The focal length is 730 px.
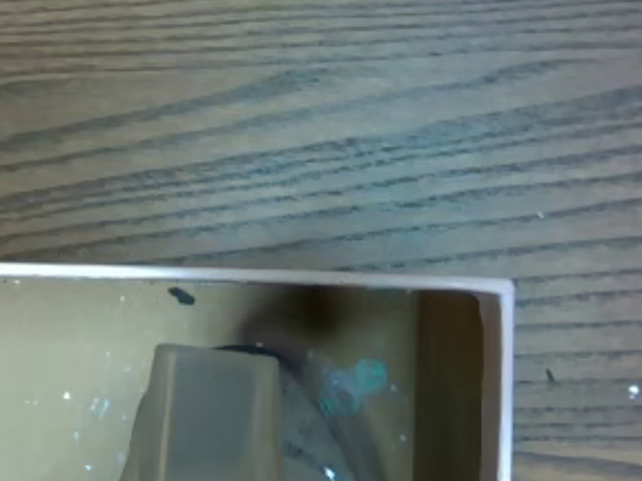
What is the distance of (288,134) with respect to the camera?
0.244 meters

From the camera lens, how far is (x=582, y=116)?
0.806 feet

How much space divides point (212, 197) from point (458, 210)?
0.257ft

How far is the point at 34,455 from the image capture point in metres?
0.233

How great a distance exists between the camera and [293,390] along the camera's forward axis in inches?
9.32

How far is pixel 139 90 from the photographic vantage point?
0.245 m

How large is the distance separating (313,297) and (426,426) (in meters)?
0.053

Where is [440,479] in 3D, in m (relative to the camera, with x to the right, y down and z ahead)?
(0.031, 0.065, 0.202)

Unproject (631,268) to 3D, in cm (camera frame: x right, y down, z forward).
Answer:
(9.2, 0.9, 24.3)

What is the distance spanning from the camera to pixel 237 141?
0.244 m

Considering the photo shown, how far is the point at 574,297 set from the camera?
0.242 meters

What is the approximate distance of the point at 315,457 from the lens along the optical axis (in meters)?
0.235

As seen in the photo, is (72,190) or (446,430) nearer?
(446,430)

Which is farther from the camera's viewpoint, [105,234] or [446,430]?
[105,234]

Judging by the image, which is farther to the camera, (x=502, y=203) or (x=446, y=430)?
(x=502, y=203)

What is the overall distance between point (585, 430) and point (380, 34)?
0.140m

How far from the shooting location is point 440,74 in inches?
9.69

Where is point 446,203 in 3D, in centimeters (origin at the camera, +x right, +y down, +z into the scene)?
(3.8, -1.1, 24.3)

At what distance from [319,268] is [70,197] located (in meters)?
0.089

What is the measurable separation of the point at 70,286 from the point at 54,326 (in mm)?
15

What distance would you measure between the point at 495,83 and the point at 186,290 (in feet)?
0.388
